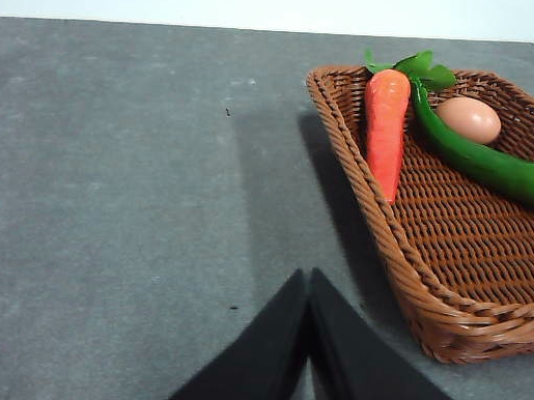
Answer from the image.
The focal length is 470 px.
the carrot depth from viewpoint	36.7 cm.
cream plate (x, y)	Not in frame.
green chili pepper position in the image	(481, 161)
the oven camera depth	Oven not visible.
